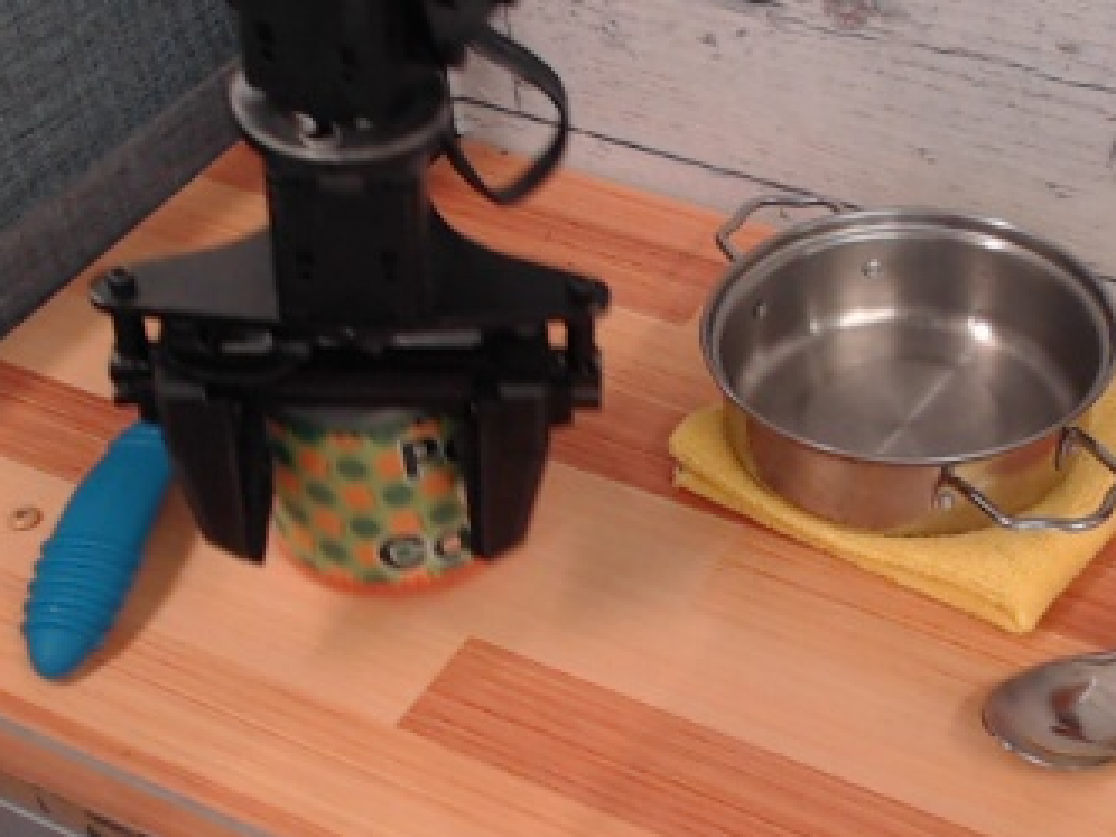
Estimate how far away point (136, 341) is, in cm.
41.9
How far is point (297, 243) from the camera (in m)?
0.397
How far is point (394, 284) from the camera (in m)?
0.406
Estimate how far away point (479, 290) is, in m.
0.421
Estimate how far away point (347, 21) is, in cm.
36.4
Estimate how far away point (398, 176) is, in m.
0.389
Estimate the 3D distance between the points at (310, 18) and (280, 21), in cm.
0.6
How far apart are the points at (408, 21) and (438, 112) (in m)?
0.018
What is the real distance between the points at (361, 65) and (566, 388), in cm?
9.1
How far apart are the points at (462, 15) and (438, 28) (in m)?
0.011
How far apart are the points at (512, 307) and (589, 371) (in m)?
0.025
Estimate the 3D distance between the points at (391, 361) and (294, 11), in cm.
8.6
